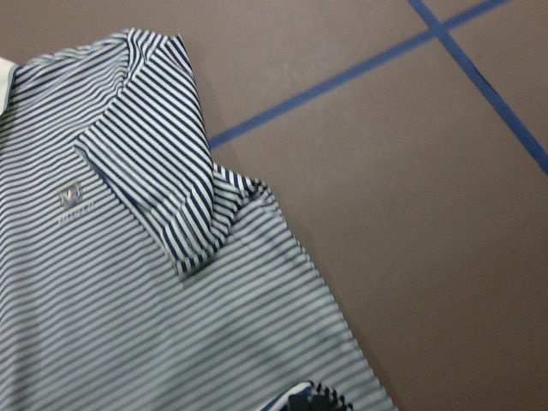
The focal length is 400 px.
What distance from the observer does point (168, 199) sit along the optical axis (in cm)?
30.9

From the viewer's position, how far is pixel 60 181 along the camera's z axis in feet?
1.11

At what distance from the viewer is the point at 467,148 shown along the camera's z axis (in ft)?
0.95

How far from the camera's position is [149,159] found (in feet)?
1.06

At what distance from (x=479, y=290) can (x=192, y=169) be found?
0.22 m

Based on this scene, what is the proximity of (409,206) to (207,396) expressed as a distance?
18.8 cm

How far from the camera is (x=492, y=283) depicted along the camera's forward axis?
256 mm

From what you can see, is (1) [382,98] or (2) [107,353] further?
(1) [382,98]

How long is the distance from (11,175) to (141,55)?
6.14 inches

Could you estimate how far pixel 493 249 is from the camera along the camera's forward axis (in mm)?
263

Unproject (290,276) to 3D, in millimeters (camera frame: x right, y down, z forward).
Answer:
(11, 50, 274)

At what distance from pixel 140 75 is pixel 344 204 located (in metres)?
0.21

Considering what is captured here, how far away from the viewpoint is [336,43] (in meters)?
0.34

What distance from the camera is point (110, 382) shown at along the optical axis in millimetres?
276

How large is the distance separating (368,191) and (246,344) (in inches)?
5.44

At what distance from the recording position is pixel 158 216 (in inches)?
12.05

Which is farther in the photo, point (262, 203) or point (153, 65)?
point (153, 65)

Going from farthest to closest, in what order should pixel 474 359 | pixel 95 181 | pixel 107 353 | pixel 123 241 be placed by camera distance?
pixel 95 181 > pixel 123 241 > pixel 107 353 > pixel 474 359

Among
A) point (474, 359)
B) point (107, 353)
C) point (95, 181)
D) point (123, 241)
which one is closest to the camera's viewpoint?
point (474, 359)

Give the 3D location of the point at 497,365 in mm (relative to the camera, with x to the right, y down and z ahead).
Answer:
(135, 98, 240)

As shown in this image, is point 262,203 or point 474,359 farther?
point 262,203

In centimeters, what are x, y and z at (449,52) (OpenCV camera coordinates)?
(14.0, -12.2, 31.9)

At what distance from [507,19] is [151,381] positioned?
0.39 meters
